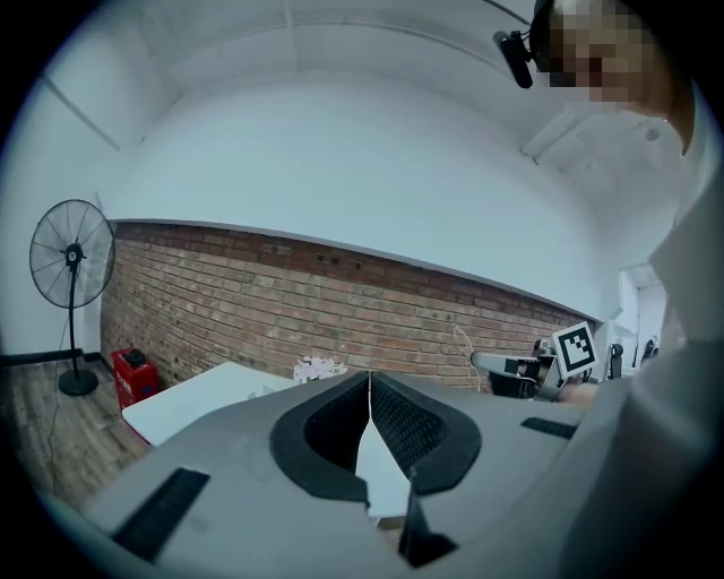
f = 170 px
A string stretched from point (506, 364) to point (500, 390) would measure 0.046 m.
In camera coordinates, point (387, 294) has a depth of 0.833 m.
Point (398, 175) is farther from the camera than point (303, 398) by 0.682 m.
The distance from point (398, 175) to point (387, 294) is 0.601 m.
In this image, the depth of point (500, 390) is roughly 0.200 m.
In camera coordinates, point (506, 364) has a depth of 0.198 m.
